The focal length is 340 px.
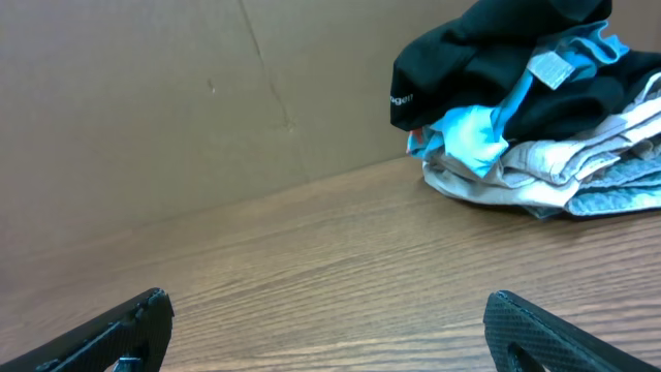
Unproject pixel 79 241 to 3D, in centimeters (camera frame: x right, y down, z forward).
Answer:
(-57.0, 13.0, 76.1)

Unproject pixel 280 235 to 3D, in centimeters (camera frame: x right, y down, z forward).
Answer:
(-7.2, 7.7, 51.0)

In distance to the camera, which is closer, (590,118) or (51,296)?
(590,118)

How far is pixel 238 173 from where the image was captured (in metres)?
0.65

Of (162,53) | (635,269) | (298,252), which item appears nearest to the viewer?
(635,269)

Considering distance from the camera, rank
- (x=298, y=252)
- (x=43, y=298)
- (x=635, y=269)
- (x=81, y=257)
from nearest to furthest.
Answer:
(x=635, y=269) < (x=298, y=252) < (x=43, y=298) < (x=81, y=257)

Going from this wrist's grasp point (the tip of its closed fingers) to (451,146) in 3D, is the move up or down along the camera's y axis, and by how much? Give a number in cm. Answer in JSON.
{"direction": "up", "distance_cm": 7.8}

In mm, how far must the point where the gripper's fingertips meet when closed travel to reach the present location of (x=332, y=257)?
331

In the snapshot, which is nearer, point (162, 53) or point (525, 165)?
point (525, 165)

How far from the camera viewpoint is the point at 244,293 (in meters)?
0.41

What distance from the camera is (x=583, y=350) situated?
0.06m

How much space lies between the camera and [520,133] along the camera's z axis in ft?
1.11

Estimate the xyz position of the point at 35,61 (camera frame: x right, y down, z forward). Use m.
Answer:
(-0.487, -0.205, 0.553)

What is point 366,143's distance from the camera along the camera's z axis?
24.06 inches

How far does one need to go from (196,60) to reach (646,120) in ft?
1.90

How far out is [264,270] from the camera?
443mm

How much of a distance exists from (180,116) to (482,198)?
0.51 metres

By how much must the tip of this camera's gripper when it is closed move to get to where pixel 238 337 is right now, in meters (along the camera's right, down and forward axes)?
(-0.094, 0.126, 0.257)

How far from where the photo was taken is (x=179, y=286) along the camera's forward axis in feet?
1.55

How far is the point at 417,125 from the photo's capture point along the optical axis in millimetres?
428

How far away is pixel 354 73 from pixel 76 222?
26.85 inches

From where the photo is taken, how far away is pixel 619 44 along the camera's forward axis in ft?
1.18

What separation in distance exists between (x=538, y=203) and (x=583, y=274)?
0.241 ft

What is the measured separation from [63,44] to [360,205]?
1.786 ft

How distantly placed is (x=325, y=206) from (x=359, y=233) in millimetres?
113

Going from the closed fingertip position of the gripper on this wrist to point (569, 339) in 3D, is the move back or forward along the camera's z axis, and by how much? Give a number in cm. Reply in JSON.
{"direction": "back", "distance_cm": 3.1}

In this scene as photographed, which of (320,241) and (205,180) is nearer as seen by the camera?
(320,241)
